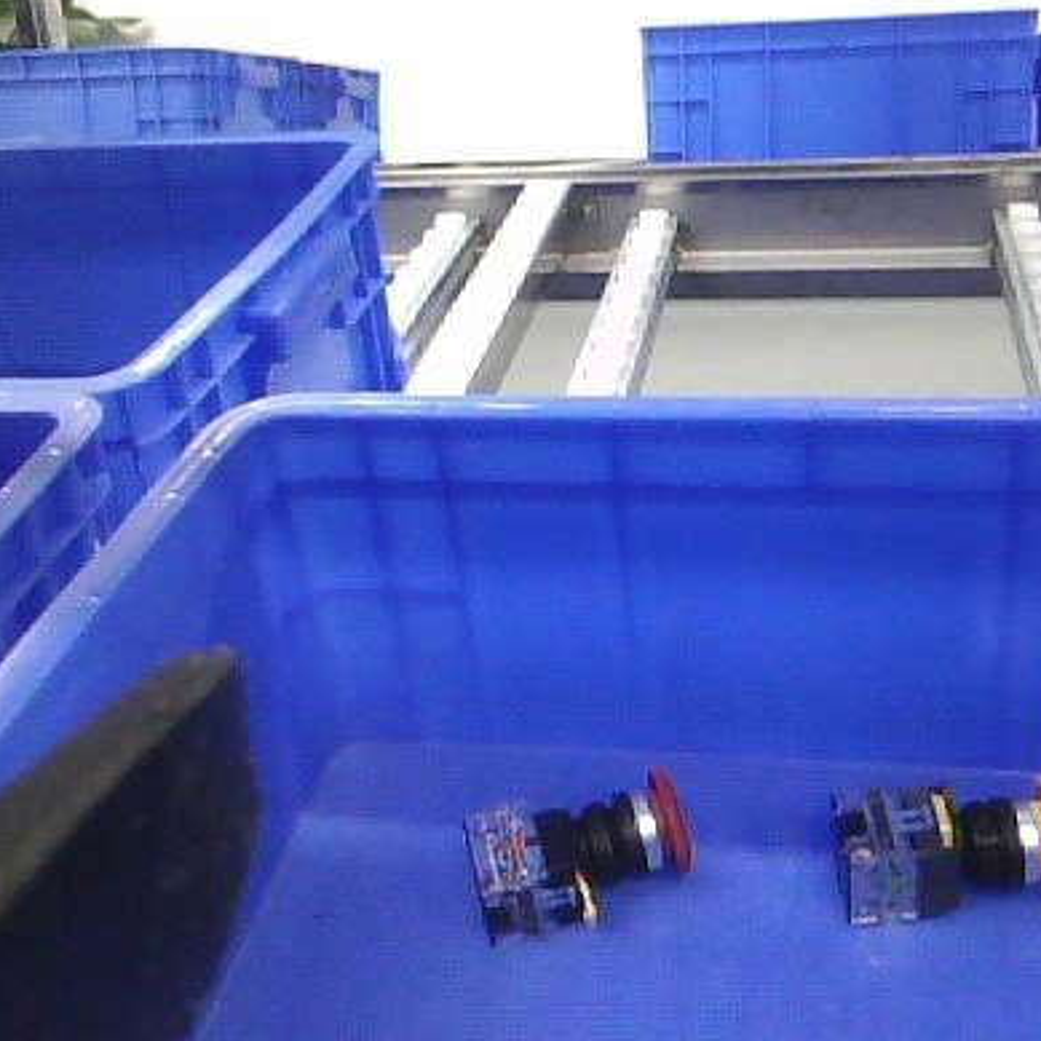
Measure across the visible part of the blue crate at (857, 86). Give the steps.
Actual span ≈ 41.9 cm
Opposite edges: (649, 97), (1031, 80)
Span in pixels = √((1031 − 649)² + (97 − 80)²) = 382 px
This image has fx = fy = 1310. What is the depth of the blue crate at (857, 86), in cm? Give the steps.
Depth = focal length × actual span / span in pixels = 1310 × 41.9 / 382 = 143.7 cm
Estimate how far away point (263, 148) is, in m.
0.791
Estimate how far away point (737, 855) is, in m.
0.489
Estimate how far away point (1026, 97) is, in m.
1.450
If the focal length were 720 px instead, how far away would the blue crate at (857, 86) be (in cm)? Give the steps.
Depth = focal length × actual span / span in pixels = 720 × 41.9 / 382 = 79.0 cm
